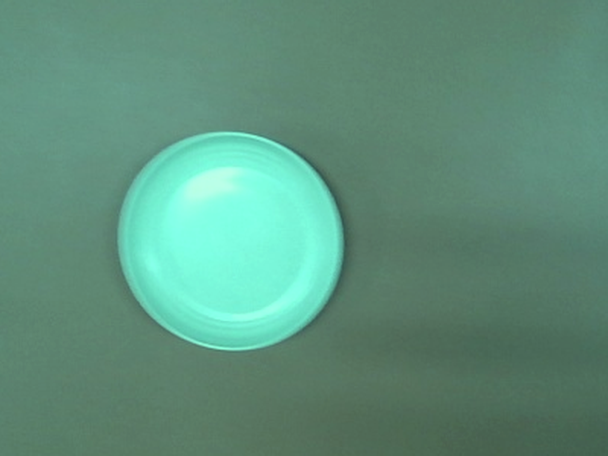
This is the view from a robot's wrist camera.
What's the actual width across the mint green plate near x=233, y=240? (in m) Around 0.205 m.
